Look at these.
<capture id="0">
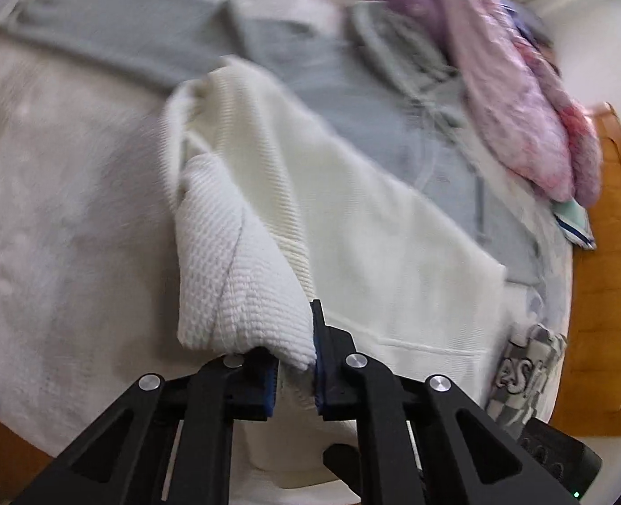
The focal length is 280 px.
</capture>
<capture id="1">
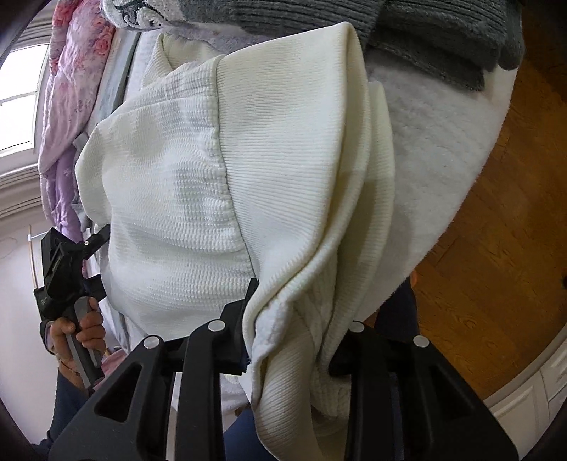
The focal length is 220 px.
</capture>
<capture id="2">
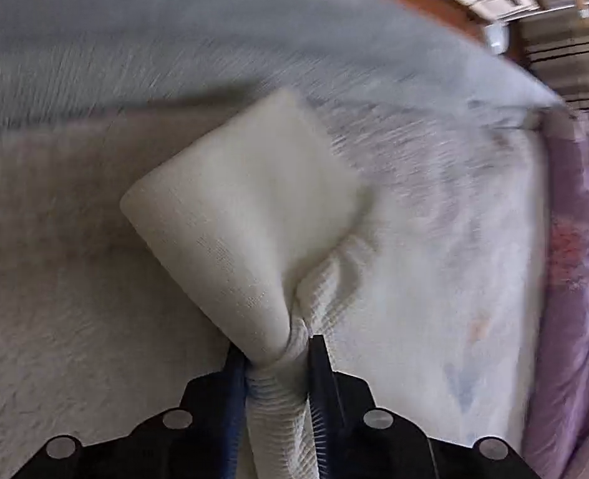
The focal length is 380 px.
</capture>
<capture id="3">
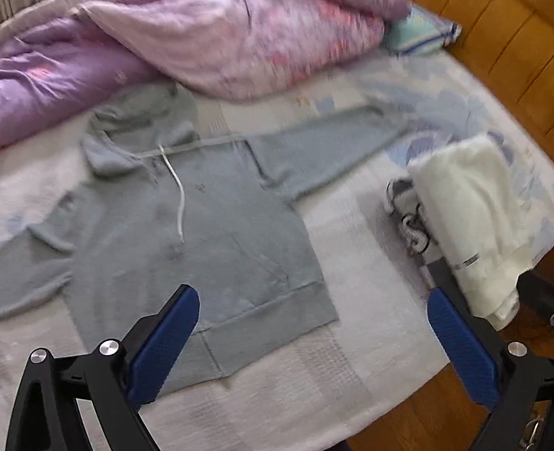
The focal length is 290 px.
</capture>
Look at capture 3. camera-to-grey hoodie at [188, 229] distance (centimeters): 50.8
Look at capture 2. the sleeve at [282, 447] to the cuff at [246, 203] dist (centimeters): 8.3
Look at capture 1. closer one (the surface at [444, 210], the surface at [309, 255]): surface at [309, 255]
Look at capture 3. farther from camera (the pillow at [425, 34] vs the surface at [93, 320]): pillow at [425, 34]
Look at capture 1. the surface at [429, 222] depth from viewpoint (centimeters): 13.2
